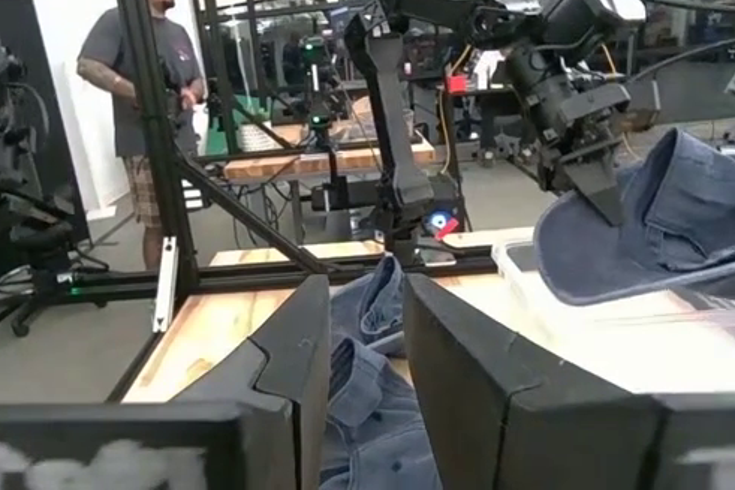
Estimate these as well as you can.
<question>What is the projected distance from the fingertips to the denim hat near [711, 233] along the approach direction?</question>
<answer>Approximately 29.2 centimeters</answer>
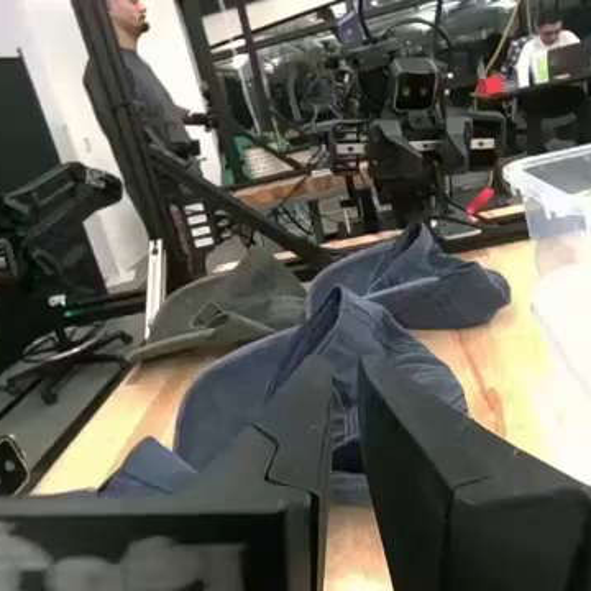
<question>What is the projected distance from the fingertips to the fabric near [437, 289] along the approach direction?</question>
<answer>Approximately 40.0 centimeters</answer>
